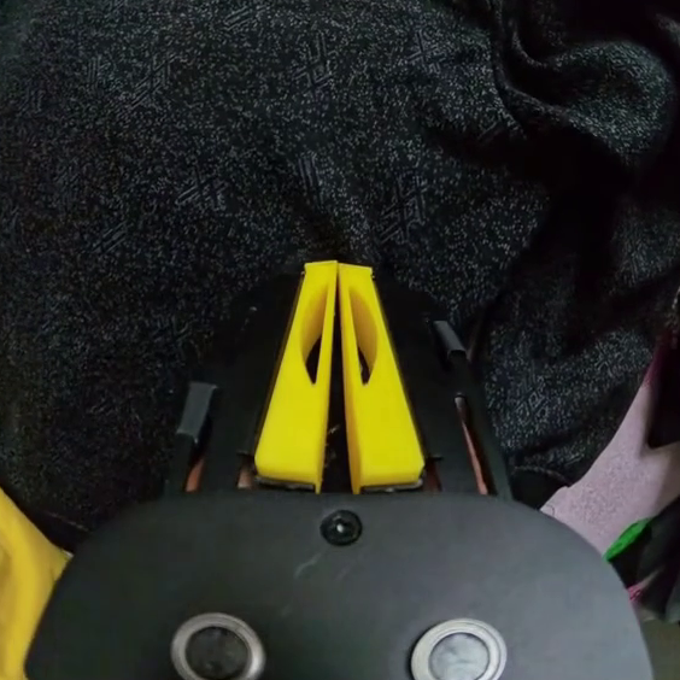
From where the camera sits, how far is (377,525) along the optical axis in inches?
2.08

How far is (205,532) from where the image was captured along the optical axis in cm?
5.0

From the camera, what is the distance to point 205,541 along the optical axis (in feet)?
0.16

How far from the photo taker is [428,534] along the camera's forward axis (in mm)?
52

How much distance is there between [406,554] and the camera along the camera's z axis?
0.163 ft
